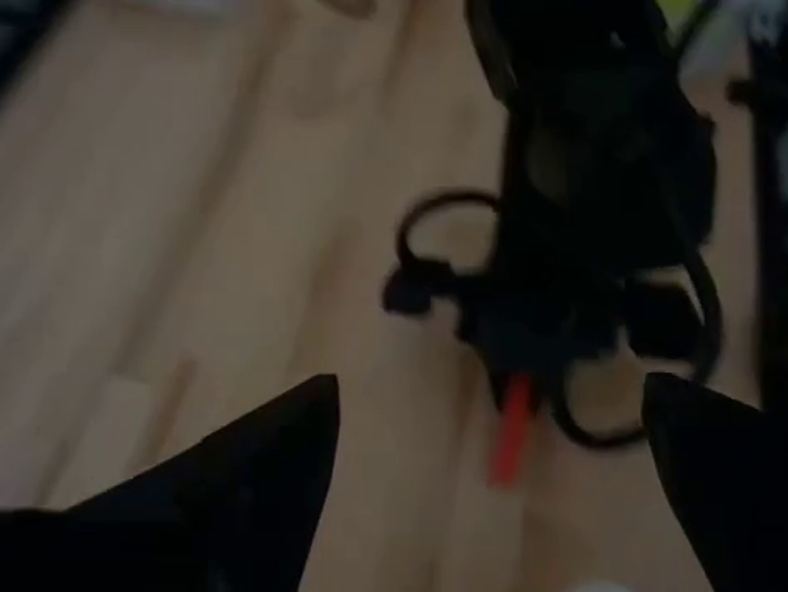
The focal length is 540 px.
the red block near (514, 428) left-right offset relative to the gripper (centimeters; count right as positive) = 4
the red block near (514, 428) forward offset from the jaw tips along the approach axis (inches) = 8
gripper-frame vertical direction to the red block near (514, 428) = down
